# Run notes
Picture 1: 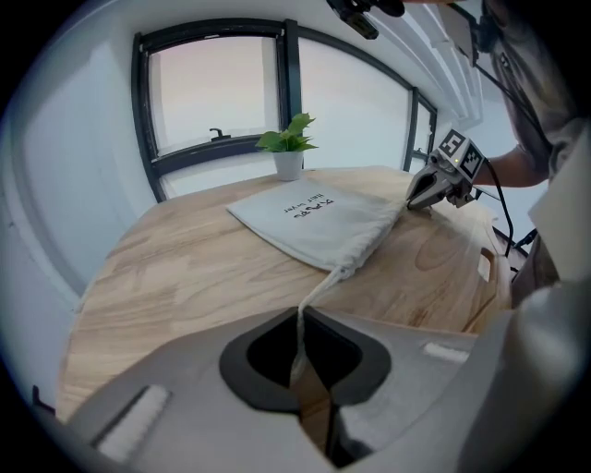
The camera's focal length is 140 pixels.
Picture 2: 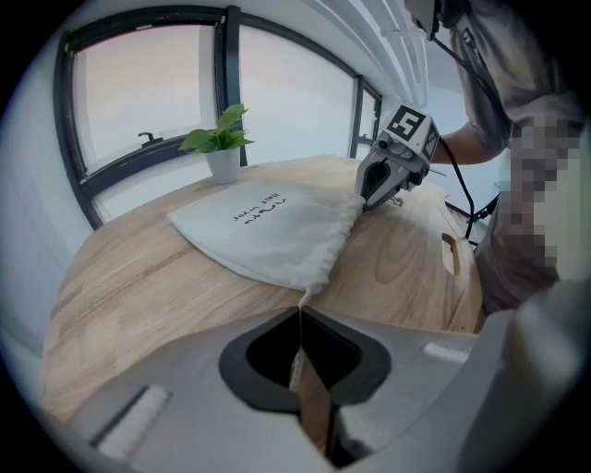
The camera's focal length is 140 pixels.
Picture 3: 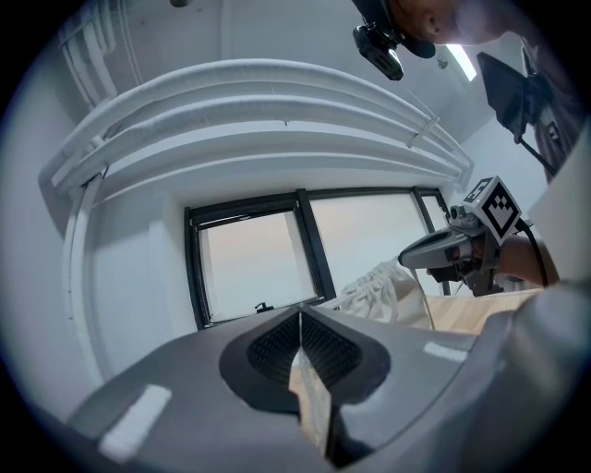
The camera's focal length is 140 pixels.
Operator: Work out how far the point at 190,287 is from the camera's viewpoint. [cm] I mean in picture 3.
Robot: About 74.0 cm
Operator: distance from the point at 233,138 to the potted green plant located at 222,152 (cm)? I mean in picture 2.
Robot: About 5.4 cm
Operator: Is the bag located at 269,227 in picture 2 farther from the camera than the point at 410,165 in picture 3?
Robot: No
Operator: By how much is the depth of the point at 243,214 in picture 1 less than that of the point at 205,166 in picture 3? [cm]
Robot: 45.5 cm
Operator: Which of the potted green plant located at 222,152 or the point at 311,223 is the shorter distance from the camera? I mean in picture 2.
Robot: The point at 311,223
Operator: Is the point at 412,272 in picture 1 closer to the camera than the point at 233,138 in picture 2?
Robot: Yes
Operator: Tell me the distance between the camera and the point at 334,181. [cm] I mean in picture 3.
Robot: About 102.9 cm
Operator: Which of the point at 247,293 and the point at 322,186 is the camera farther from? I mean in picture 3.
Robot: The point at 322,186
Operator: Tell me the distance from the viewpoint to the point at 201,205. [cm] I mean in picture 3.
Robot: About 87.8 cm
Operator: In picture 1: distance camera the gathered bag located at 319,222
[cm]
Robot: About 21.1 cm
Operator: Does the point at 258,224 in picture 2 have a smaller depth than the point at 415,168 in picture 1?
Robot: Yes
